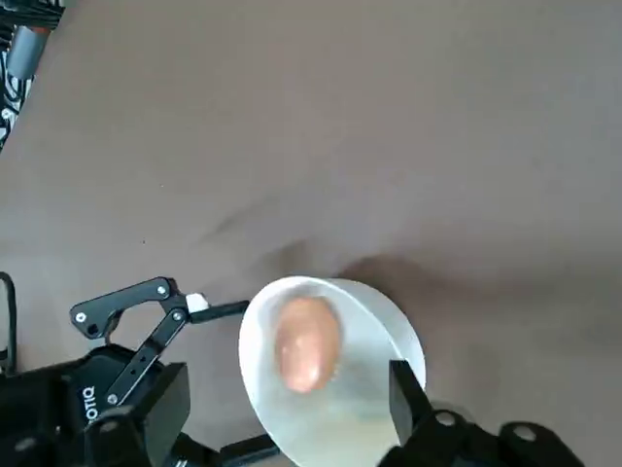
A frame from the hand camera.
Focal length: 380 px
Question: How far into the scene is the spot at pixel (519, 309), counting from the camera? In mm, please. Reply in plain English.
Answer: From the lens, the spot at pixel (519, 309) is about 176 mm away.

Question: Measure how far the spot at pixel (425, 327) and the egg at pixel (307, 341) are from each other. In mm, please. Reply in plain English.
Answer: In the real scene, the spot at pixel (425, 327) and the egg at pixel (307, 341) are separated by 66 mm, point to point.

Question: What is the depth value of the spot at pixel (330, 81)? In mm, please. Reply in plain English.
Answer: The spot at pixel (330, 81) appears at a camera distance of 233 mm.

Question: I'd like to know the distance between the spot at pixel (330, 81) and the spot at pixel (176, 78). In mm, please. Reply in plain English.
Answer: The segment joining the spot at pixel (330, 81) and the spot at pixel (176, 78) has a length of 170 mm.

Question: What depth does the camera see the egg at pixel (307, 341) at? In mm, please. Reply in plain English.
Answer: The z-distance from the camera to the egg at pixel (307, 341) is 209 mm.

Question: How far is the spot at pixel (425, 327) from where the picture was taken? In mm, please. Reply in plain English.
Answer: The estimated depth of the spot at pixel (425, 327) from the camera is 209 mm.

Question: depth from camera for the spot at pixel (361, 305)
In mm, please. Reply in plain English.
Answer: As far as I can tell, the spot at pixel (361, 305) is 187 mm from the camera.

